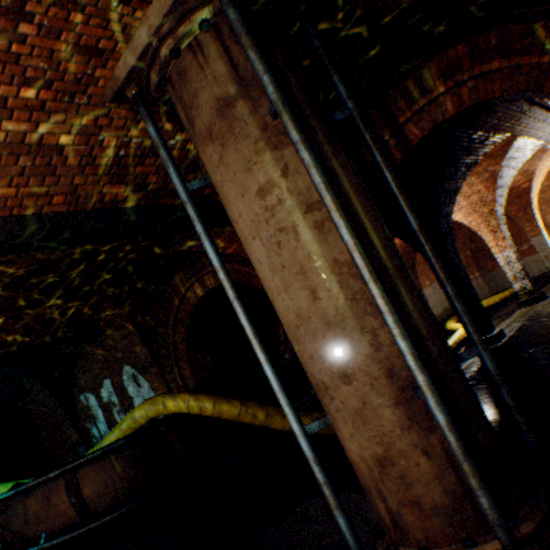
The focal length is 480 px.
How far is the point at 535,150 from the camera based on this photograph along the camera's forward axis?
1733 cm

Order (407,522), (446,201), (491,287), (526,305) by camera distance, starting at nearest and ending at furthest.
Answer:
(407,522)
(446,201)
(526,305)
(491,287)

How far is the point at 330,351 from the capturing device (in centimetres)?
345

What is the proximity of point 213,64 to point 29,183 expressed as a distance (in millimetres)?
1963

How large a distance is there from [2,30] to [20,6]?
0.20 meters

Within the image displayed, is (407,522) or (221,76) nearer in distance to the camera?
(407,522)

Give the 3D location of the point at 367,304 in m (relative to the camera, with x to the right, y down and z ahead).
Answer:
(0.60, 0.22, 3.40)

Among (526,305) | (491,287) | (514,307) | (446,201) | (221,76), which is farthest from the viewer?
(491,287)

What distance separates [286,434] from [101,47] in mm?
10706

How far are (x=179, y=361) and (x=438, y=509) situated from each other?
8235mm

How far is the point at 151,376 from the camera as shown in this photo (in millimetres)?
10926

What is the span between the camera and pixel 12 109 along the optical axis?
3.60 meters

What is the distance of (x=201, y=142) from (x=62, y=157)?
4.57 feet

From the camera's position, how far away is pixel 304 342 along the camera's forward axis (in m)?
3.60

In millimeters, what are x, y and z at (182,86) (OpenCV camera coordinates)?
(-749, -1426, 3908)

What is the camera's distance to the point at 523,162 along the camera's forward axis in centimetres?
1722

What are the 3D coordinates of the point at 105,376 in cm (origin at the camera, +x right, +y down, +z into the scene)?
(-472, 284, 1259)

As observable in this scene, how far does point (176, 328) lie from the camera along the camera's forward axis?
1061cm

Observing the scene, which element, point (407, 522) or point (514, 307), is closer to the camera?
point (407, 522)

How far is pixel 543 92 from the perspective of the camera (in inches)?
254

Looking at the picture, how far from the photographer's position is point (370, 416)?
3350 mm

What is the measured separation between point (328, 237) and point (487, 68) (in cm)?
431

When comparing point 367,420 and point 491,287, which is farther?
point 491,287
